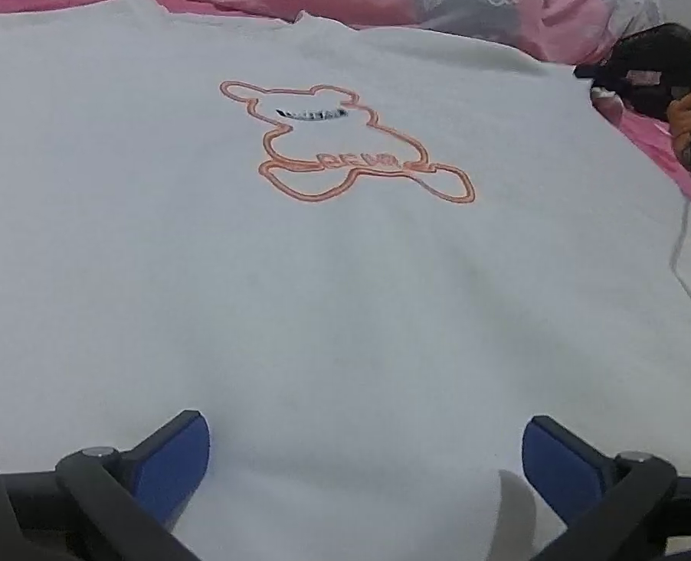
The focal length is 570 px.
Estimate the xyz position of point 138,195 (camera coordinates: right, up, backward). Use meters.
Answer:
(-0.087, 0.036, -0.227)

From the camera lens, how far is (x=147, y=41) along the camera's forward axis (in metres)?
0.388

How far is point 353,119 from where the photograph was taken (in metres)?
0.371

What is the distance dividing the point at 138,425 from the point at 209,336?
0.139ft

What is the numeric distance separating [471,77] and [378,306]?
0.384 m

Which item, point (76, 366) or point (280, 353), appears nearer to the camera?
point (76, 366)

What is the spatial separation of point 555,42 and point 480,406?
0.650 m

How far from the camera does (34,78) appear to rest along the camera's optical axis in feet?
0.926

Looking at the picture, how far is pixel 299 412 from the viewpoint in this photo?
162 mm

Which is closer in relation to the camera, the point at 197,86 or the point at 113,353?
the point at 113,353

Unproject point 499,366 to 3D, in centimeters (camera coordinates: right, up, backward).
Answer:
(5.7, -3.2, -20.5)

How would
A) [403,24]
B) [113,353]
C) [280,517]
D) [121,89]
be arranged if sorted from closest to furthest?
[280,517] → [113,353] → [121,89] → [403,24]

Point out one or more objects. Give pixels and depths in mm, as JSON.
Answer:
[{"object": "shirt", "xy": [207, 265], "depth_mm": 204}]

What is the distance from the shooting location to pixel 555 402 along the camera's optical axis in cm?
19.8

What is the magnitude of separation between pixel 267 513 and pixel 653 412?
16.5 centimetres

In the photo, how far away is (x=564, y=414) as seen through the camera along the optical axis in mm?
193

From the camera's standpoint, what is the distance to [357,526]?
0.136 m

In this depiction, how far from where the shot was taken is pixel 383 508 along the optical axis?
0.143m
